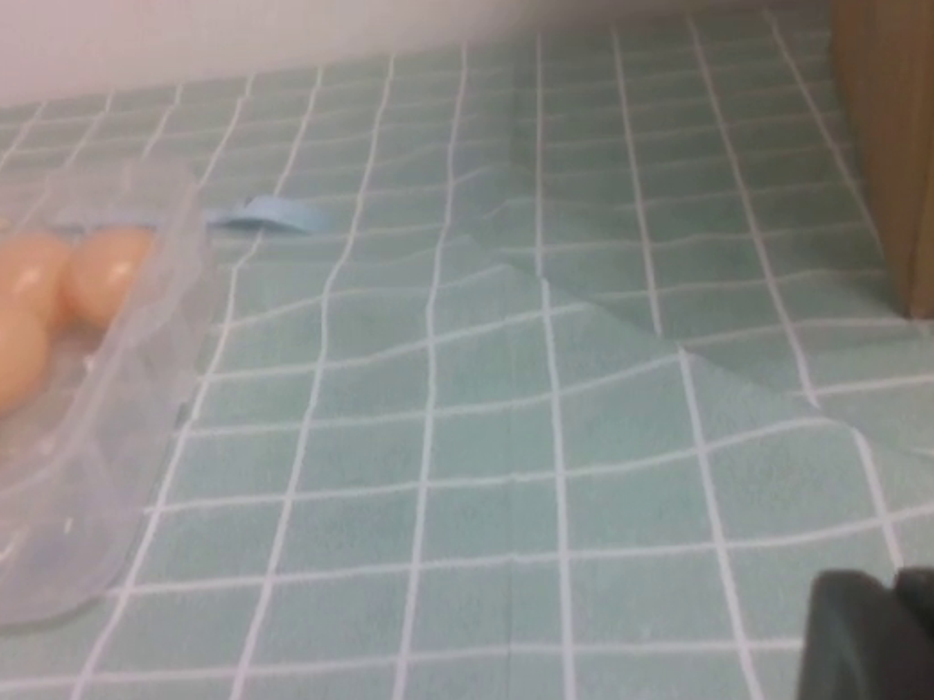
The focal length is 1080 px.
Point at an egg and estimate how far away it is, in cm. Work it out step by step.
Position in the image: (106, 261)
Edges: (79, 316), (123, 227)
Apparent span = √((123 - 79)² + (316 - 227)²) = 99 px
True span ≈ 4.5 cm
Distance from the camera = focal length × true span / apparent span = 1080 × 4.5 / 99 = 49.1 cm
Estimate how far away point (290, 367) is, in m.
0.447
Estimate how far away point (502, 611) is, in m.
0.324
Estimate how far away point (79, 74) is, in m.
0.758
